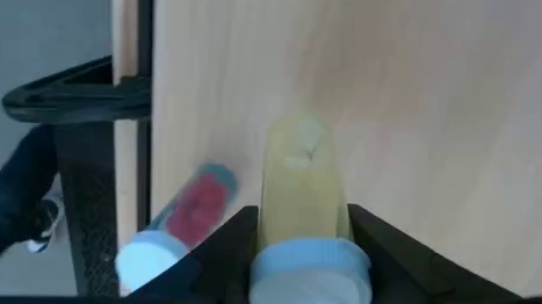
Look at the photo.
In the actual world, point (365, 303) is how far from the red vial located at (194, 210)?
[A] 57 mm
[B] 83 mm
[C] 120 mm
B
In the actual world, the white cap located at (310, 284) is how far from point (315, 181)?
[A] 148 mm
[B] 32 mm
[C] 69 mm
B
In the actual world, point (129, 46) is how far from point (521, 267)?
[A] 217 mm
[B] 128 mm
A
In the actual world, point (218, 158) is how far from point (222, 5)?
[A] 65 mm
[B] 108 mm
A
Judge whether the red vial located at (194, 210) lies more than 94 mm away from the camera.
[A] Yes
[B] No
A
